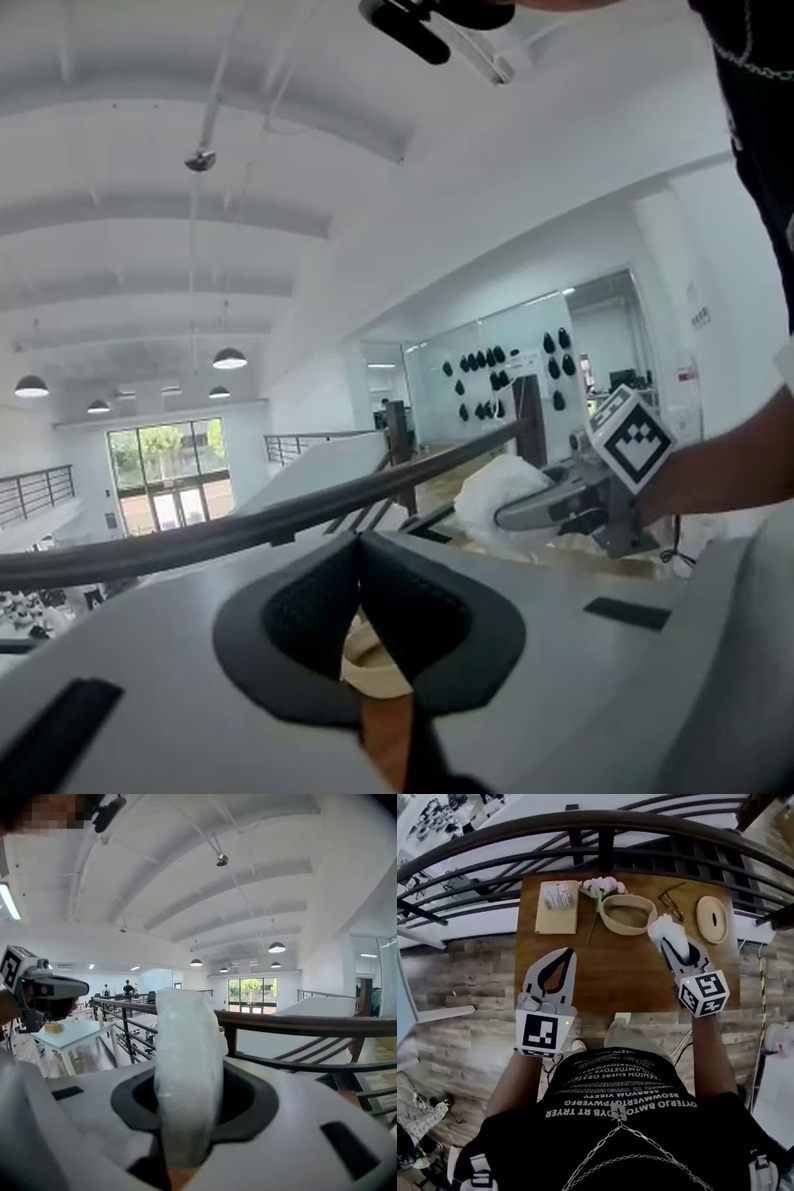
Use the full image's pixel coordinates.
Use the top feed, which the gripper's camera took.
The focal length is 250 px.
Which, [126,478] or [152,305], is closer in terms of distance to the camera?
[152,305]

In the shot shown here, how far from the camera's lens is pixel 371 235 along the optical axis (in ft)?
8.400

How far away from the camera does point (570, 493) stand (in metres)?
0.224

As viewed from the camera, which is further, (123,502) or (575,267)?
(123,502)

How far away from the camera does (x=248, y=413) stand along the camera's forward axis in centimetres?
594.8

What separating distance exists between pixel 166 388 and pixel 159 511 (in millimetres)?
3519

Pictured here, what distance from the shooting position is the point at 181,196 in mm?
1714

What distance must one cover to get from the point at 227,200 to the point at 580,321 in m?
6.905

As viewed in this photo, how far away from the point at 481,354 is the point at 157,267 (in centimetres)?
497.0

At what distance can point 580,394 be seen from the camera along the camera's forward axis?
2.938 m

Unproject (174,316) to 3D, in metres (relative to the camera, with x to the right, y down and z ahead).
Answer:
(-4.057, -1.578, 3.570)

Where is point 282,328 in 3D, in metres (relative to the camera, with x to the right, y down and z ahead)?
(-2.202, -1.376, 4.596)

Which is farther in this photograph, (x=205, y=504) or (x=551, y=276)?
(x=205, y=504)

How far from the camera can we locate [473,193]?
169.4cm

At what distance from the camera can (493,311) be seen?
3.613 metres

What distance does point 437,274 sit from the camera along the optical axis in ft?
6.774

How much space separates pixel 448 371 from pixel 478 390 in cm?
62.1

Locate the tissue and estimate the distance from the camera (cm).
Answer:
[496, 493], 27.0 cm
